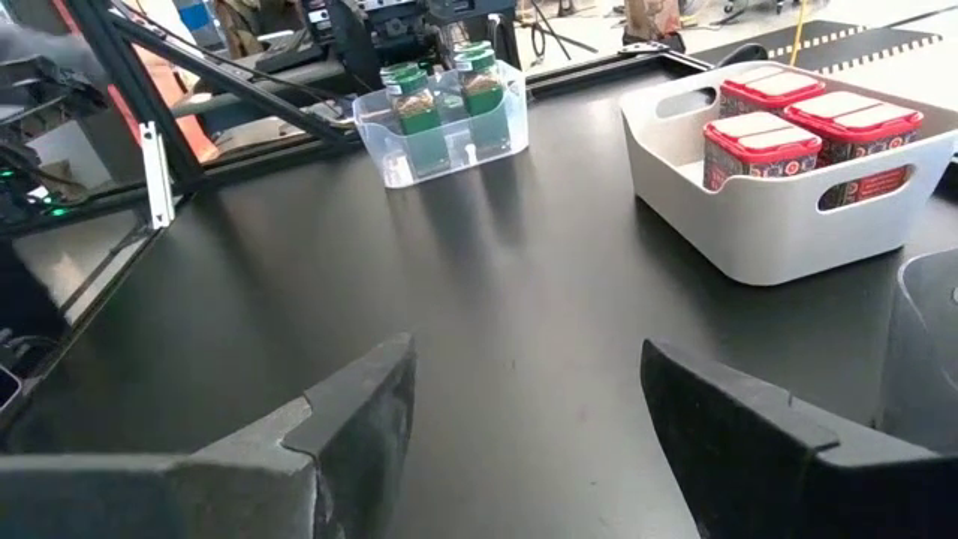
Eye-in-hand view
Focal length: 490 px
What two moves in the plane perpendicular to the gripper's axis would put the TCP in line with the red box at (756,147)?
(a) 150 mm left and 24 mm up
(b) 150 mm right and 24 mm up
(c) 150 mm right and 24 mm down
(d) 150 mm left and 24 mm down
b
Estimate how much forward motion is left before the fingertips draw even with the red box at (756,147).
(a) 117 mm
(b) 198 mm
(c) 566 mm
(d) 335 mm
b
